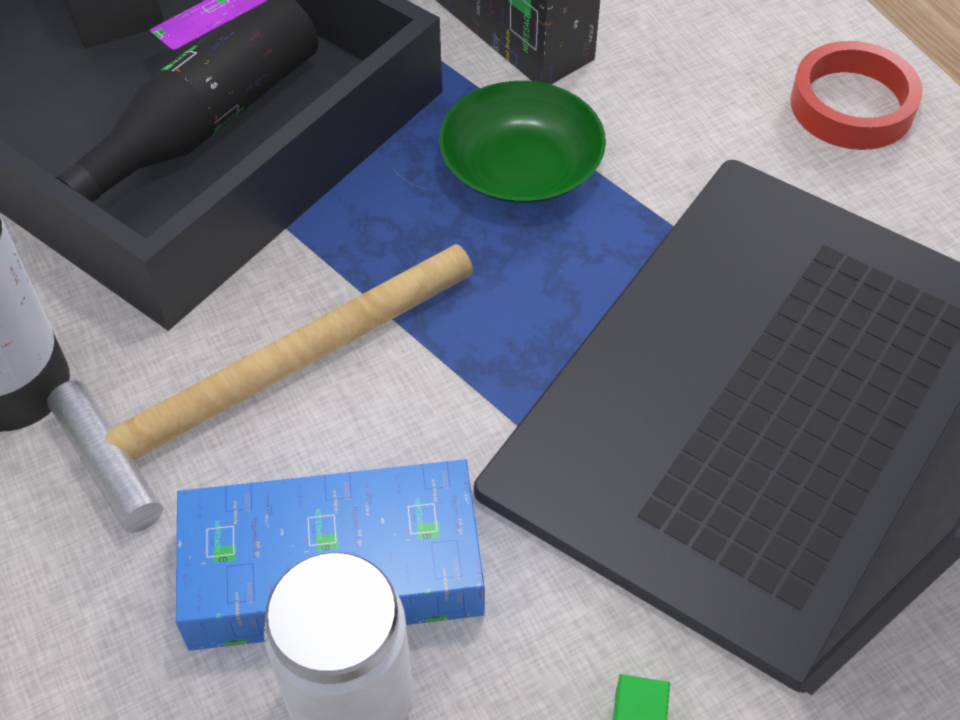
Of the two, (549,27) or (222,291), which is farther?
(549,27)

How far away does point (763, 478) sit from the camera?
81.0 cm

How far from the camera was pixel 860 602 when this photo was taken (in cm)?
70.3

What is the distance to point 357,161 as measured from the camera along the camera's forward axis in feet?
3.206

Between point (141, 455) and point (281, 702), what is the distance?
189 mm

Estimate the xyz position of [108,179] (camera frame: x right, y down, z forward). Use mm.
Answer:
(-266, -129, 925)

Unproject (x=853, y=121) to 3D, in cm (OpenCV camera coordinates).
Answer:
(28.2, -18.0, 97.5)

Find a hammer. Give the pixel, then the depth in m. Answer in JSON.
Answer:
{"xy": [230, 387], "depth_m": 0.837}

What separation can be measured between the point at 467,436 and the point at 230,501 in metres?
0.162

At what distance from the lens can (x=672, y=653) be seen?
757mm

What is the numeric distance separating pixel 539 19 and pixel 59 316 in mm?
415

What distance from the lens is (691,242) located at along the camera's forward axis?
36.31 inches

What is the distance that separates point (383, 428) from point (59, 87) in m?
0.417

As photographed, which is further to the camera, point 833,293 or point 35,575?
point 833,293

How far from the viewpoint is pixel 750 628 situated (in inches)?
29.64

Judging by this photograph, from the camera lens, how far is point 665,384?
2.795ft

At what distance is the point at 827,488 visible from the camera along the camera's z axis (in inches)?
31.71

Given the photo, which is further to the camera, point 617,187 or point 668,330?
point 617,187

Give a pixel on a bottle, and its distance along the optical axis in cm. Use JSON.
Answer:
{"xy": [198, 94], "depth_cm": 94.7}
